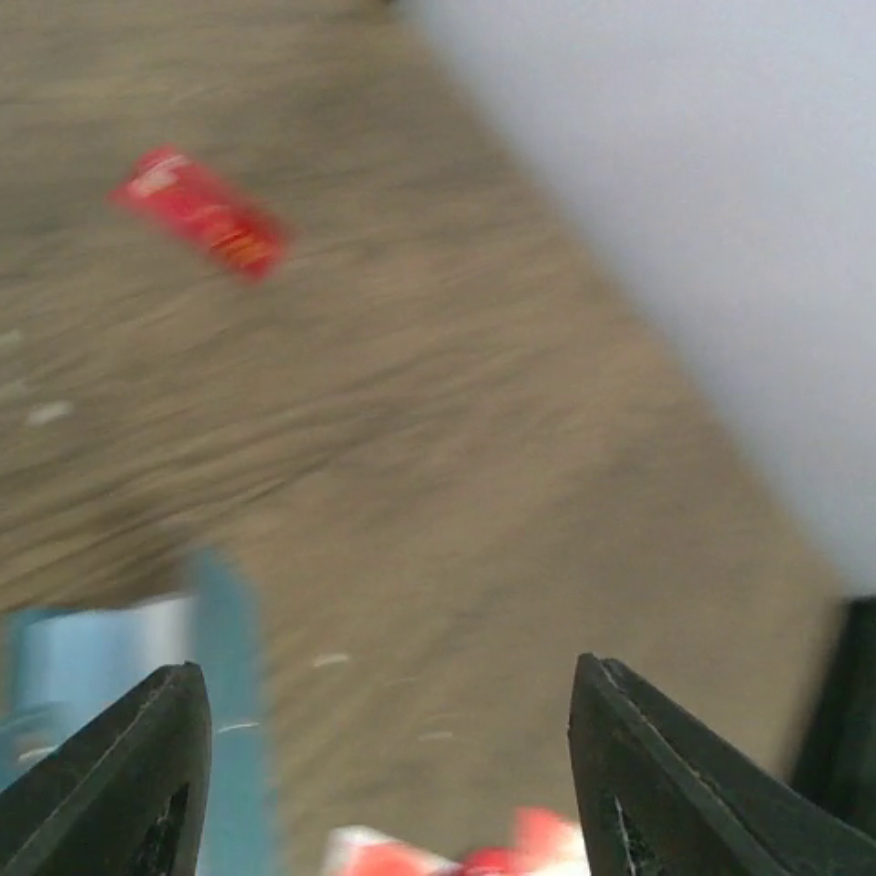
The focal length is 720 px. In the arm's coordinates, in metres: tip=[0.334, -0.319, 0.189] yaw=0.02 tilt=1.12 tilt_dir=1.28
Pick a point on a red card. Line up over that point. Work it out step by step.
Red card: pixel (170, 190)
Where the gripper would land: (84, 828)
Gap right in the image ≈ -0.024 m, after correcting for the viewing angle (in raw pixels, the point is right of the landing spot)
Gap up in the image ≈ 0.297 m
Image right, in the arm's axes = (cos(yaw), sin(yaw)) = (cos(0.02), sin(0.02)) = (1.000, 0.020)
Image up, in the arm's axes = (-sin(yaw), cos(yaw)) = (-0.020, 1.000)
Move = gap right · image right + gap up · image up = -0.024 · (1.000, 0.020) + 0.297 · (-0.020, 1.000) = (-0.030, 0.297) m
Target = tip + move = (0.334, -0.319) + (-0.030, 0.297) = (0.304, -0.022) m
Distance to move = √((-0.030)² + 0.297²) = 0.299 m
Lined up before moving (within 0.02 m)? 0.299 ≥ 0.02, so no
